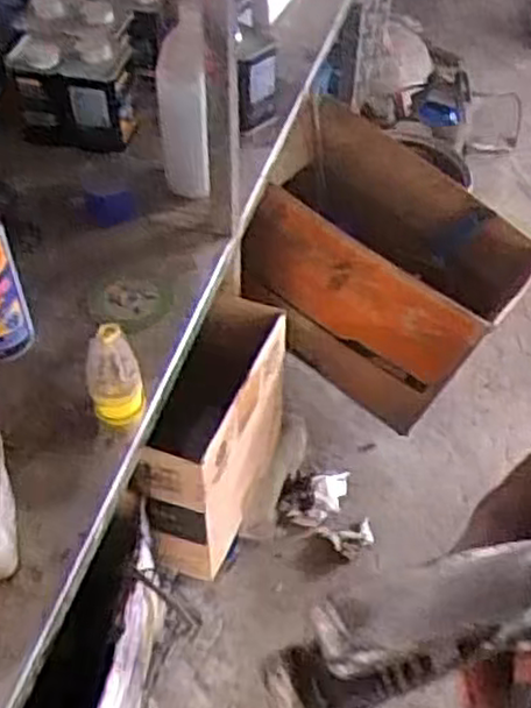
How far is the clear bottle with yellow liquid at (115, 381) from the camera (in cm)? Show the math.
Opposite edges: (103, 324), (123, 426)
Physical size: about 10.3 cm
Apparent size = sqrt((123 - 103)^2 + (426 - 324)^2) = 104 px
Focal length: about 850 px
Distance from the camera = focal length * physical size / apparent size = 850 * 10.3 / 104 = 84.2 cm
